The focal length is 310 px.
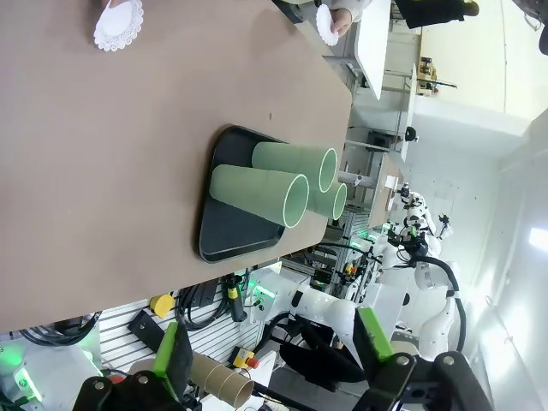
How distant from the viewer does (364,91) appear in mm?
3900

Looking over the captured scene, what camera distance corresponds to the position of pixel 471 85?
12.194ft

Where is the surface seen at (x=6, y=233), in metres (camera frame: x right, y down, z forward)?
(-0.290, 0.027, 0.249)

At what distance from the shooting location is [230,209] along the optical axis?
61.1cm

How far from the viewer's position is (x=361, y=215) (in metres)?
2.581

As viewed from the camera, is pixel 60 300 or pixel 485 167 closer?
pixel 60 300

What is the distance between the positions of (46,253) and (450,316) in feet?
3.705

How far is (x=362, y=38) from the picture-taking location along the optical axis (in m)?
1.148

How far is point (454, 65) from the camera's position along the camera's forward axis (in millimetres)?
3813

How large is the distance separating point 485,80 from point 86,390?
203.26 inches

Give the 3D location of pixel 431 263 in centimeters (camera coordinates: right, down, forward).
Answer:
(56.6, 19.3, 99.8)

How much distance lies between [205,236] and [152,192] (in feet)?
0.521

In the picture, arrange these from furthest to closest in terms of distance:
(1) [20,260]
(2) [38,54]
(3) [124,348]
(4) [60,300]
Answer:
(3) [124,348] → (4) [60,300] → (1) [20,260] → (2) [38,54]

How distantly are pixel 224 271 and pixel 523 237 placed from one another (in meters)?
3.797

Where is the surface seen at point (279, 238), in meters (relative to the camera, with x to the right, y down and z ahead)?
(0.020, 0.077, 0.811)

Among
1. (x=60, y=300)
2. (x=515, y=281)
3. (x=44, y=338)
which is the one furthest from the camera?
(x=515, y=281)

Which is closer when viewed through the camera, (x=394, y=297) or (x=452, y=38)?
(x=394, y=297)

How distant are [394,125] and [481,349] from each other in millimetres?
3314

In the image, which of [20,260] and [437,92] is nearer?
[20,260]

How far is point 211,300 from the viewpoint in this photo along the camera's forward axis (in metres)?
0.871

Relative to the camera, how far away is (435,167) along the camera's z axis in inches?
179.10

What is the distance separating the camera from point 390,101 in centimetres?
372.4

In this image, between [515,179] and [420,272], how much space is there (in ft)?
12.280
